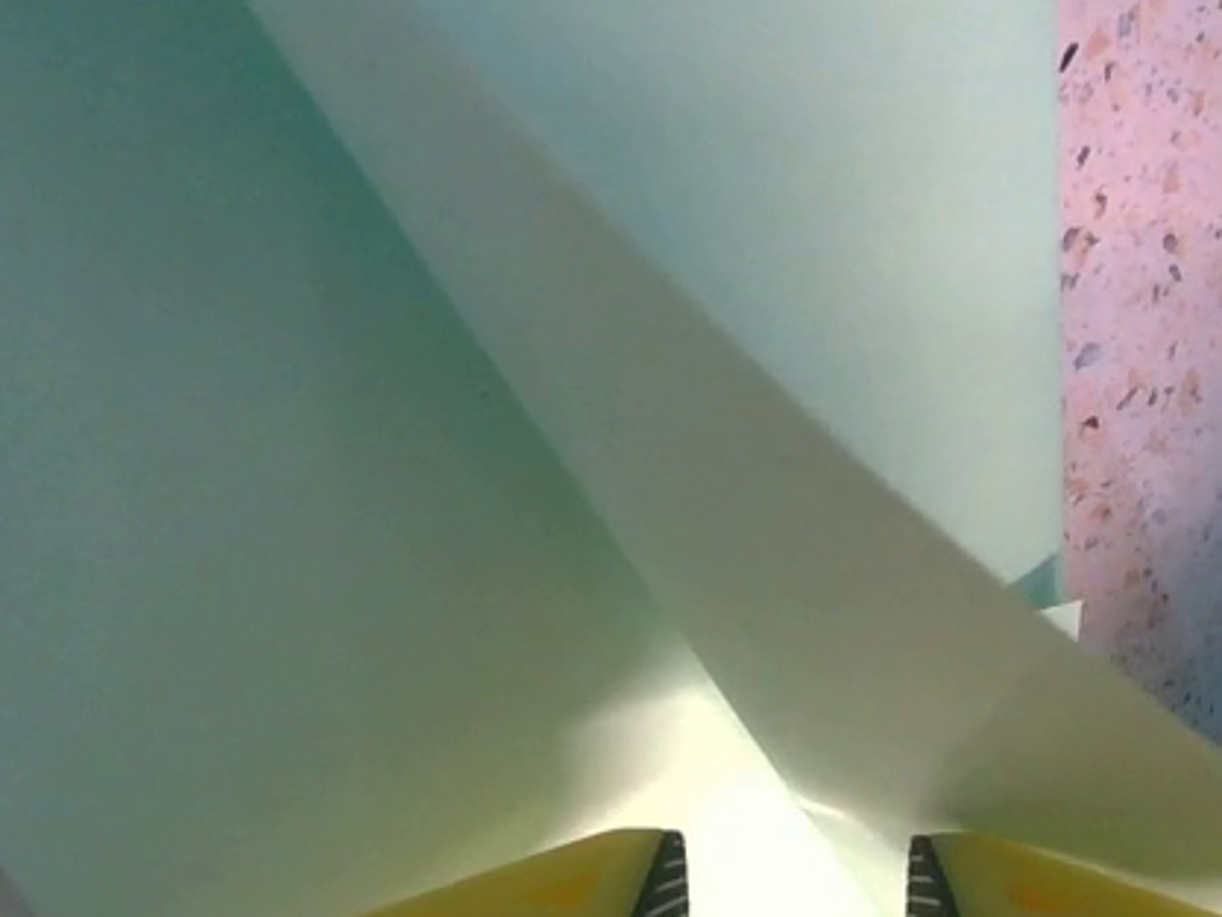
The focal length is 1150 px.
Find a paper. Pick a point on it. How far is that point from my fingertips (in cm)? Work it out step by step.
Where the fingertips would meet: pixel (797, 883), depth ≈ 9.3 cm
Paper: pixel (238, 596), depth ≈ 7.7 cm
Ahead = object depth - fingertip depth = 7.7 - 9.3 = -1.6 cm
Right of the fingertips ≈ -3.8 cm
Down from the fingertips ≈ -2.5 cm
Straight-line distance = √(ahead² + right² + down²) = √((-1.6)² + (-3.8)² + (-2.5)²) = 4.8 cm
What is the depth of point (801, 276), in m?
0.094
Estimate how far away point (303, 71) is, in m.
0.068
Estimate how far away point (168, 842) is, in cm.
8.0
